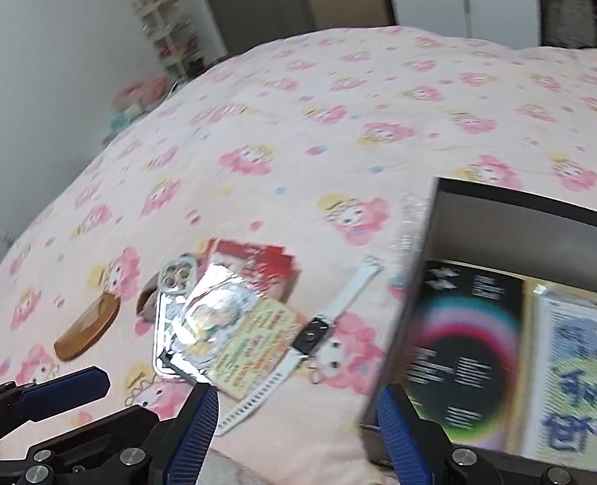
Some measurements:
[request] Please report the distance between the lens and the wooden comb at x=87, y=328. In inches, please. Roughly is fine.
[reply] about 15 in
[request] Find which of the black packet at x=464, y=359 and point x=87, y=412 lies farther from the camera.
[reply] point x=87, y=412
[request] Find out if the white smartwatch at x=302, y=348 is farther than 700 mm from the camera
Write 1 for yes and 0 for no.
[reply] 0
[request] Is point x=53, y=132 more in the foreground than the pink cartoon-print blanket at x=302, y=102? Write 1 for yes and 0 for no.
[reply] 0
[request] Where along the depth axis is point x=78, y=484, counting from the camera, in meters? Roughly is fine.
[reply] about 0.06 m
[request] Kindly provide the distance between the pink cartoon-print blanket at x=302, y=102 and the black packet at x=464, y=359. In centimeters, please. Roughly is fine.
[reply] about 63 cm
